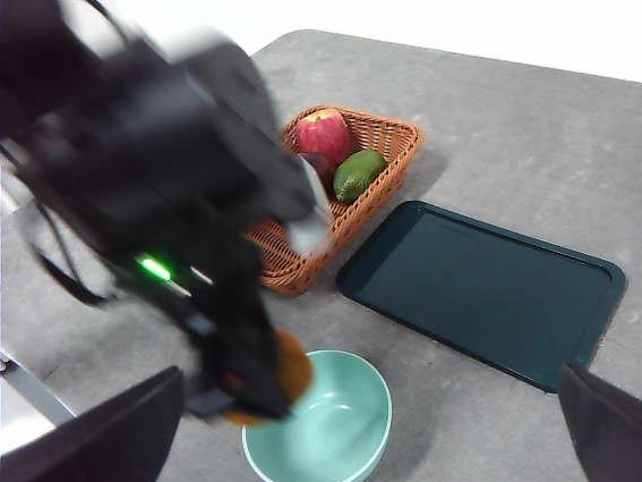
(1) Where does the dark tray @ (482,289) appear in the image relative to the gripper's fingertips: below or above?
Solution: Above.
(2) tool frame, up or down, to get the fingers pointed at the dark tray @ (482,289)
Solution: down
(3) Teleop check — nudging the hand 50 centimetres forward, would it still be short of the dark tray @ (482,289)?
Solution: No.
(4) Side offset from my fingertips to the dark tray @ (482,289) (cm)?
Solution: right 11.5
